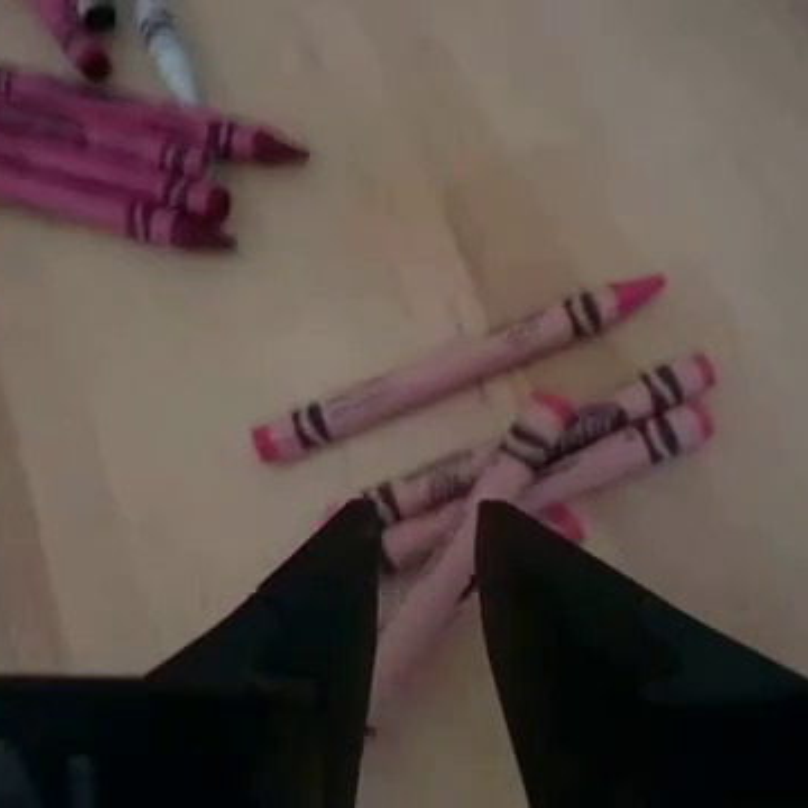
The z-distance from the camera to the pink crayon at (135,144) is 6.7 inches.
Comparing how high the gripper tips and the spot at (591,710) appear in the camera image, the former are higher.
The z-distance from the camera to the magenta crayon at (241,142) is 6.7 inches.
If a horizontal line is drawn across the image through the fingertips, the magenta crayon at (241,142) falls above it.
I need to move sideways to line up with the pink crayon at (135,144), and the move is 2.6 inches left.
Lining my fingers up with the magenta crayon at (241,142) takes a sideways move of 1.6 inches left.
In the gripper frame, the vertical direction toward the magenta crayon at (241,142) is up.
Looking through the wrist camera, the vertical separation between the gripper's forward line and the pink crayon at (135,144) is 2.2 inches up.
